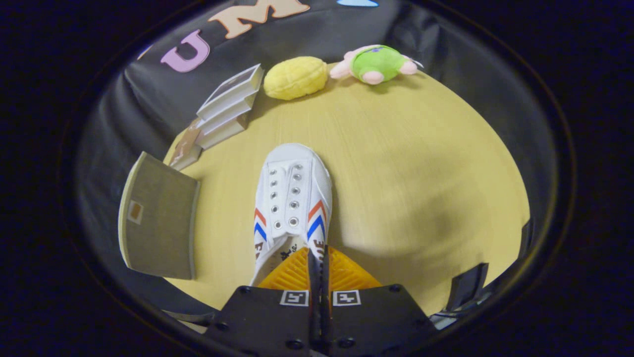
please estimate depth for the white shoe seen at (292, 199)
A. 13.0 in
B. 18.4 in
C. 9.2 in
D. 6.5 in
D.
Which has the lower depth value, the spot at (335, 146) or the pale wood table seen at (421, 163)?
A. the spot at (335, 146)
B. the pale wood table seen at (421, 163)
B.
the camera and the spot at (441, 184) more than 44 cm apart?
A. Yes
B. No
B.
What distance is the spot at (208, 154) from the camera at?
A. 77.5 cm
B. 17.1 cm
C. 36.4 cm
C.
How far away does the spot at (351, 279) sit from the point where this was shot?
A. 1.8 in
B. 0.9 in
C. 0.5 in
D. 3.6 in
D.
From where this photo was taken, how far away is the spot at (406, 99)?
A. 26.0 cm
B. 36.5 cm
A.
